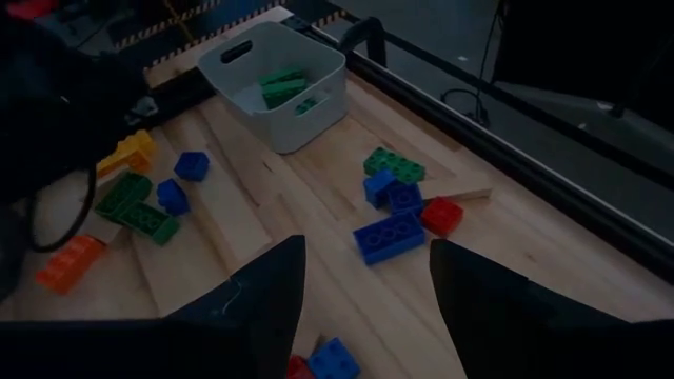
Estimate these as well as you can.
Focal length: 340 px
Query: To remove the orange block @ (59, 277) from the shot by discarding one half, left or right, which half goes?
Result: left
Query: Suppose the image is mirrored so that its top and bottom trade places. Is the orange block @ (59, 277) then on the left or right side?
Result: left
